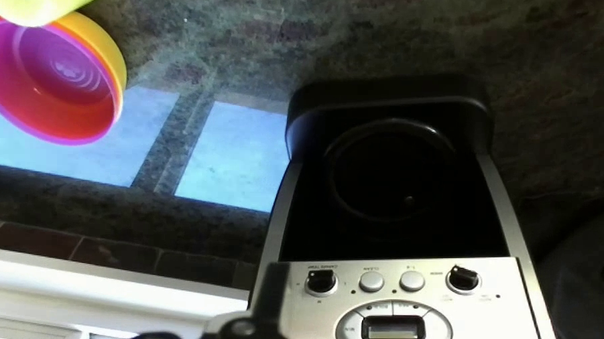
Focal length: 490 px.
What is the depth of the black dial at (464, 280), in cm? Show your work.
Physical size ≈ 1.8 cm
Edges: (447, 275), (478, 285)
Apparent size = √((478 − 447)² + (285 − 275)²) = 33 px
Depth = focal length × physical size ÷ apparent size = 490 × 1.8 ÷ 33 = 26.7 cm
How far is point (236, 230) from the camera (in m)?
0.625
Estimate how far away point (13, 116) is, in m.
0.454
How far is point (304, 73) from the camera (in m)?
0.471
